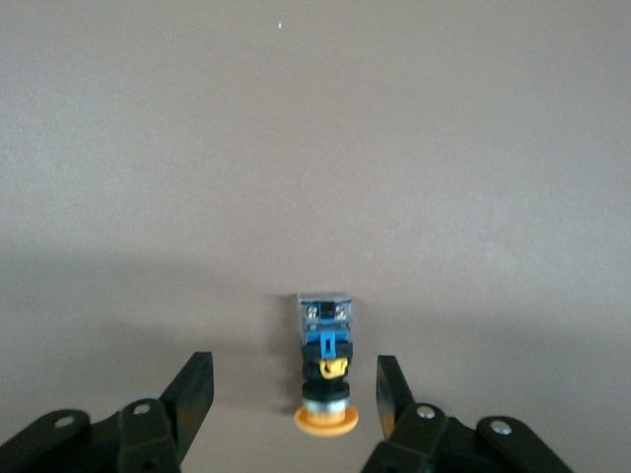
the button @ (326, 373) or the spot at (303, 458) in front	the button @ (326, 373)
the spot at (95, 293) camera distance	23.7 cm
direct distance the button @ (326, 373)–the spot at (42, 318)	17.8 cm
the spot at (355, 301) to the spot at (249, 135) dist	12.8 cm
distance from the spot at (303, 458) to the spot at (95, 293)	17.0 cm
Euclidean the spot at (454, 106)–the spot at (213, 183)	17.0 cm
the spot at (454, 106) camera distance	26.0 cm
